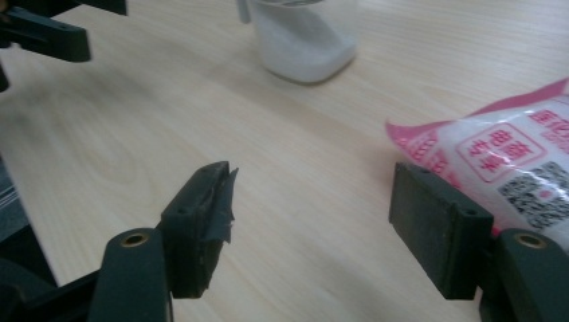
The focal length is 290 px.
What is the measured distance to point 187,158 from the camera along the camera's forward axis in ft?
0.69

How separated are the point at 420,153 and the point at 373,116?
6.1 cm

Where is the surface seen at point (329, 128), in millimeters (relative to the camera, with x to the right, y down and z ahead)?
(32, -23, 207)

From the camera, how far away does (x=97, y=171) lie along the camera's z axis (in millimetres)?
219

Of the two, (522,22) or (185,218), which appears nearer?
(185,218)

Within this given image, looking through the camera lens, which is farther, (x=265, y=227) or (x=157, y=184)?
(x=157, y=184)

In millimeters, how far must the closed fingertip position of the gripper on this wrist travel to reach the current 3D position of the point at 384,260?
67

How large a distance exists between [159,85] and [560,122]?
0.954ft

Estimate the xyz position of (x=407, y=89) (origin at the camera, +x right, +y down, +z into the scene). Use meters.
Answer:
(0.093, -0.054, 0.219)

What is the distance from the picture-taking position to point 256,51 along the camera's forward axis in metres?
0.29

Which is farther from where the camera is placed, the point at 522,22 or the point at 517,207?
the point at 522,22

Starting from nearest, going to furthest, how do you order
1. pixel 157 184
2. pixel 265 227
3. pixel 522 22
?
pixel 265 227
pixel 157 184
pixel 522 22

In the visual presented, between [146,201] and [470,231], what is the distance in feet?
0.61

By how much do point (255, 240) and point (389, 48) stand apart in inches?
7.96

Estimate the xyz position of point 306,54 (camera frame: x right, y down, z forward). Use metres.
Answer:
(0.017, -0.082, 0.223)

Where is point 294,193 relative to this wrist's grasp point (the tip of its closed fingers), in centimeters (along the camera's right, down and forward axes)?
(-0.2, 1.4, 6.5)

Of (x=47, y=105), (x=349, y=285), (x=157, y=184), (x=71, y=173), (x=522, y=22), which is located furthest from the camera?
(x=47, y=105)

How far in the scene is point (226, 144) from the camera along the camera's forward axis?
214mm

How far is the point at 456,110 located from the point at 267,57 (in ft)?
0.49

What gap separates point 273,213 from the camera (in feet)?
0.56

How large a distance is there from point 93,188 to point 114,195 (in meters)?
0.02

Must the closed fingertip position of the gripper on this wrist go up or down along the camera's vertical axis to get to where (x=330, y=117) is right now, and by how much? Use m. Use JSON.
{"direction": "up", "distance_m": 0.038}

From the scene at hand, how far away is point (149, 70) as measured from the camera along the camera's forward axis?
0.30m

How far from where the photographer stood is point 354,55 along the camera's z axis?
257 mm

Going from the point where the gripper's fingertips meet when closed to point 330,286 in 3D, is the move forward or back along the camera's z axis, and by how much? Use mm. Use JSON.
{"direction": "forward", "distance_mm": 28}

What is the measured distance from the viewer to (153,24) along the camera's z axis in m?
0.38

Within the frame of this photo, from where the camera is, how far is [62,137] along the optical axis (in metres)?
0.25
